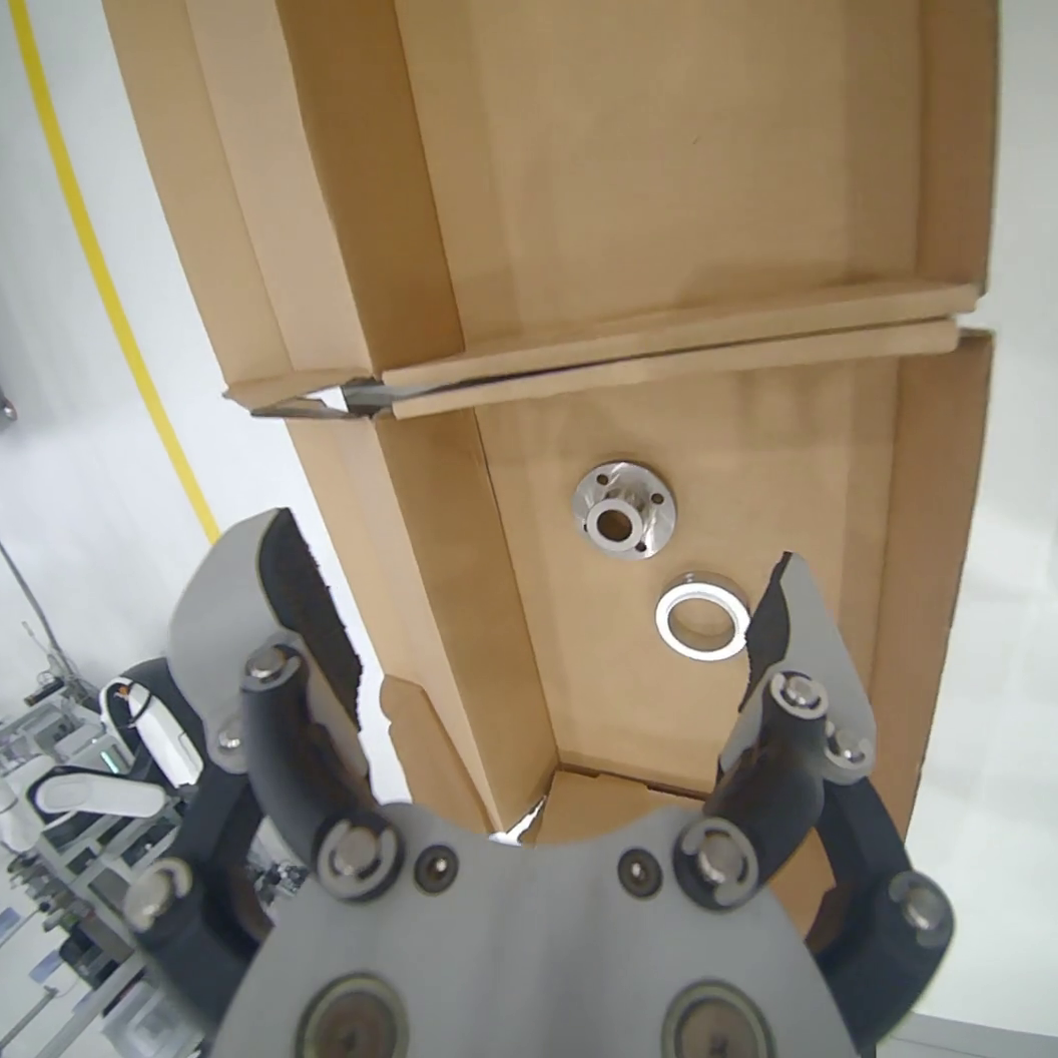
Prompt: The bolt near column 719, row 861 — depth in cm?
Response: Looks like 5.7 centimeters.

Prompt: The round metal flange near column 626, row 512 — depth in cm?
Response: Looks like 23.6 centimeters.

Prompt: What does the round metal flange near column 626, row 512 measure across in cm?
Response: Somewhere near 5.6 centimeters.

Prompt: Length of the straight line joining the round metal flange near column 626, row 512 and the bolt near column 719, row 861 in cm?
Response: roughly 18.7 centimeters

